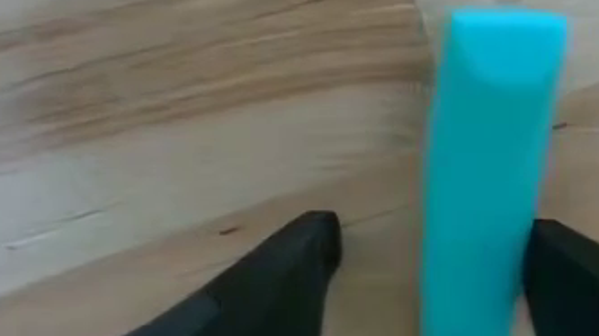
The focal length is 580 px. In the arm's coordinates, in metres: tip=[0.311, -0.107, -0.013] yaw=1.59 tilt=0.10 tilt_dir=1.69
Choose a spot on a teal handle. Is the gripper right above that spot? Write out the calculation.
Teal handle: at (483, 203)
Where the gripper would land: (424, 238)
Gap right in the image ≈ 0.008 m
Gap up in the image ≈ 0.011 m
Image right, in the arm's axes = (cos(yaw), sin(yaw)) = (cos(1.59), sin(1.59)) = (-0.019, 1.000)
Image up, in the arm's axes = (-sin(yaw), cos(yaw)) = (-1.000, -0.019)
Move = gap right × image right + gap up × image up = 0.008 × (-0.019, 1.000) + 0.011 × (-1.000, -0.019) = (-0.011, 0.008) m
Target = tip + move = (0.311, -0.107) + (-0.011, 0.008) = (0.300, -0.099) m
Distance to move = √((-0.011)² + 0.008²) = 0.014 m
Lined up (within 0.02 m)? 0.014 < 0.02, so yes
